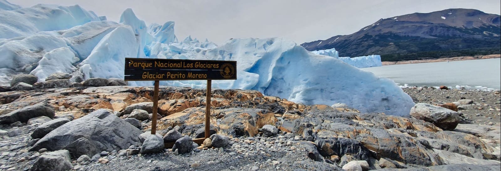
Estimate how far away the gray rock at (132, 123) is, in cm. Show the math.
Edge pixels: (124, 118), (140, 127)
True size ~ 35.4 cm
Size in pixels = sqrt((140 - 124)**2 + (127 - 118)**2) = 18 px
Focal length ~ 200 px
Distance from the camera = focal length * true size / size in pixels = 200 * 35.4 / 18 = 393.3 cm
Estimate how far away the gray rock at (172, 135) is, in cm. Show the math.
Edge pixels: (164, 142), (179, 131)
True size ~ 26.0 cm
Size in pixels = sqrt((179 - 164)**2 + (142 - 131)**2) = 19 px
Distance from the camera = focal length * true size / size in pixels = 200 * 26.0 / 19 = 273.7 cm
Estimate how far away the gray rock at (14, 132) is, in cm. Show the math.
Edge pixels: (7, 134), (22, 130)
True size ~ 26.6 cm
Size in pixels = sqrt((22 - 7)**2 + (134 - 130)**2) = 16 px
Distance from the camera = focal length * true size / size in pixels = 200 * 26.6 / 16 = 332.5 cm
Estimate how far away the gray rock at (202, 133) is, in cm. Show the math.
Edge pixels: (195, 134), (216, 130)
True size ~ 37.2 cm
Size in pixels = sqrt((216 - 195)**2 + (134 - 130)**2) = 21 px
Distance from the camera = focal length * true size / size in pixels = 200 * 37.2 / 21 = 354.3 cm
